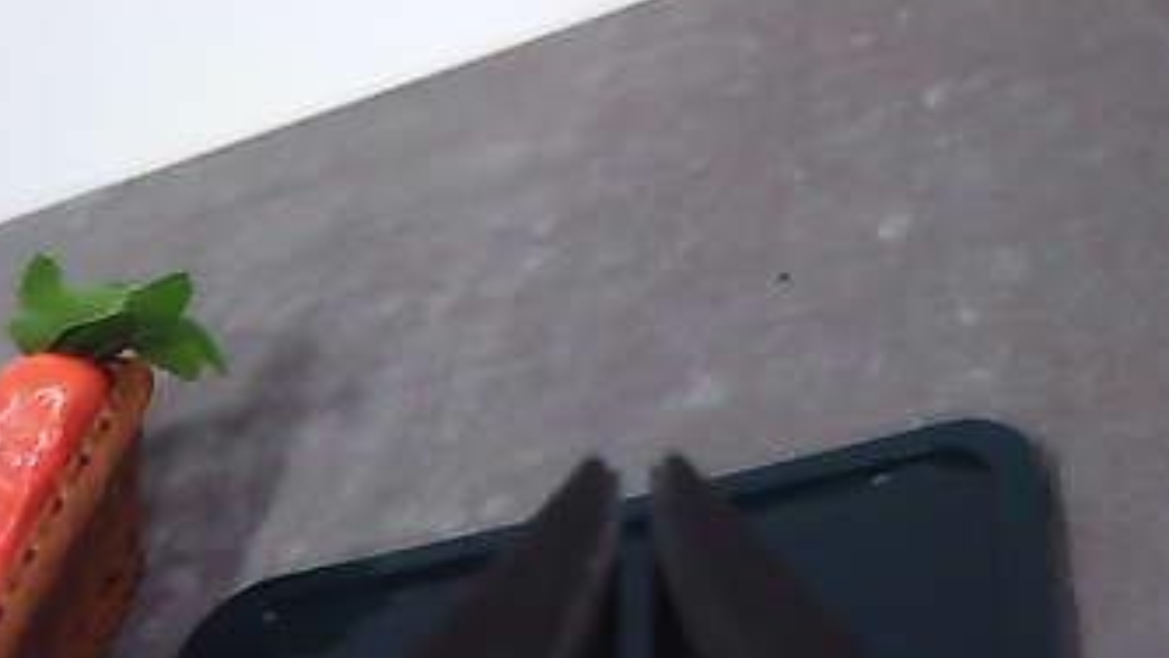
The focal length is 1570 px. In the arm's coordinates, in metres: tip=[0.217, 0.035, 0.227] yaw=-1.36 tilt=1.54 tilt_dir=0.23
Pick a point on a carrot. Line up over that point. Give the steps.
Carrot: at (50, 393)
Where the gripper would land: below the picture
Gap right in the picture ≈ -0.260 m
Gap up in the picture ≈ 0.338 m
Picture right, in the arm's axes = (cos(yaw), sin(yaw)) = (cos(-1.36), sin(-1.36)) = (0.209, -0.978)
Picture up, in the arm's axes = (-sin(yaw), cos(yaw)) = (0.978, 0.209)
Move = gap right × picture right + gap up × picture up = -0.260 × (0.209, -0.978) + 0.338 × (0.978, 0.209) = (0.276, 0.325) m
Target = tip + move = (0.217, 0.035) + (0.276, 0.325) = (0.493, 0.360) m
Distance to move = √(0.276² + 0.325²) = 0.426 m
Already lined up (within 0.02 m)? 0.426 ≥ 0.02, so no
